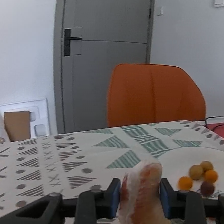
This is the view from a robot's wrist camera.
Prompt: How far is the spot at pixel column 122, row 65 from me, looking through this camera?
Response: approximately 76.7 centimeters

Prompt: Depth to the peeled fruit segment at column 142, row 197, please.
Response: approximately 11.6 centimeters

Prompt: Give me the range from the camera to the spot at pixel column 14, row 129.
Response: approximately 146.5 centimeters

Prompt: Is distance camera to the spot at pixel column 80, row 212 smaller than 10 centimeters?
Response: yes

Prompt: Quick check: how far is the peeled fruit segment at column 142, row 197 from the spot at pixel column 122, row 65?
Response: approximately 69.7 centimeters

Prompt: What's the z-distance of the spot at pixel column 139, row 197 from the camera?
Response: approximately 11.6 centimeters

